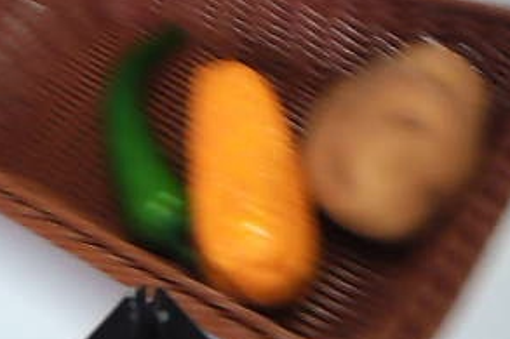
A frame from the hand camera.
**Is the orange corn located at (256, 230) more than 10 cm in width?**
Nope.

**Can you tell how far the potato located at (395, 134) is from the camera, in centimeters? Just the number.**
31.7

**camera to the orange corn located at (256, 230) distance pls
Use centimeters. Just the number.**
31.7

